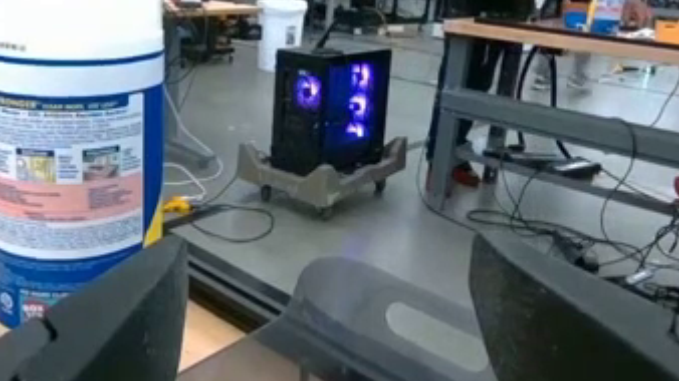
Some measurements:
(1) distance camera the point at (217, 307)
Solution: Its depth is about 17.5 inches.
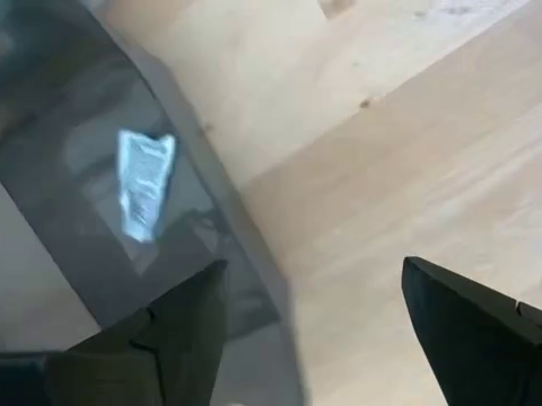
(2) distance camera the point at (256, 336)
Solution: Its depth is about 9.0 inches.
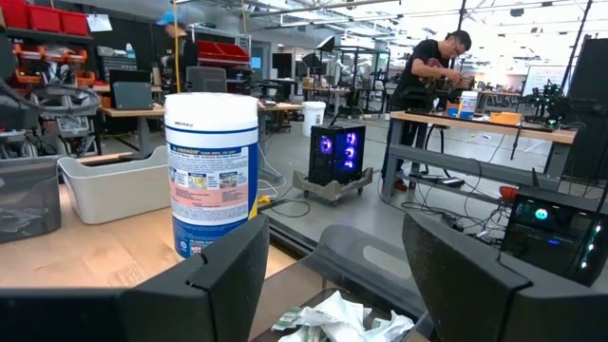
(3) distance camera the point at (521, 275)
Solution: Its depth is about 2.5 inches.
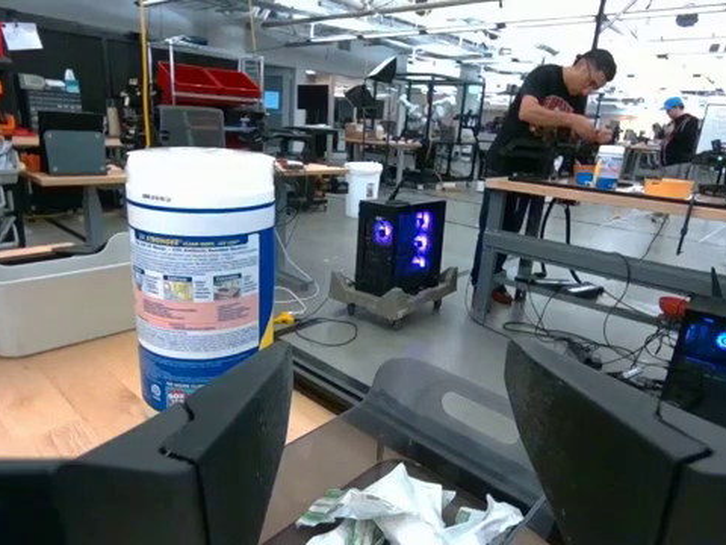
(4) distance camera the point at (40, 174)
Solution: Its depth is about 95.1 inches.
